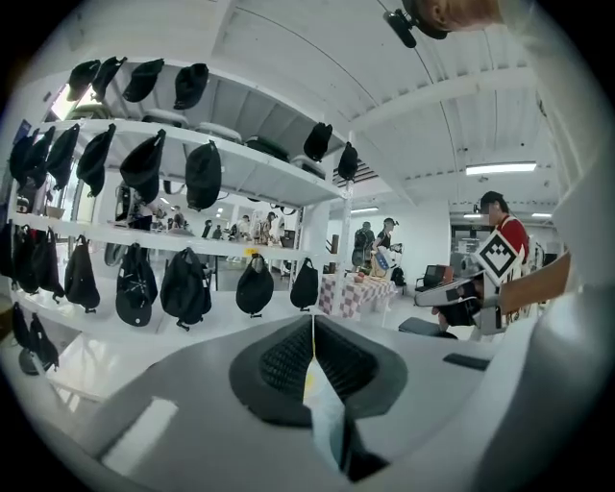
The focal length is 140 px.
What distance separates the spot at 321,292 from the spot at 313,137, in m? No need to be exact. 1.37 meters
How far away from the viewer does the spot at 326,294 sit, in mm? 1452 millimeters
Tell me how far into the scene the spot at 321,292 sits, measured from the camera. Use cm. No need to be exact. 150 centimeters
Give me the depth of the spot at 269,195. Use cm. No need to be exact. 114 centimeters
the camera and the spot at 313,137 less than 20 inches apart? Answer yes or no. no
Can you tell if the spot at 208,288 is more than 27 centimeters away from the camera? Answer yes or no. yes
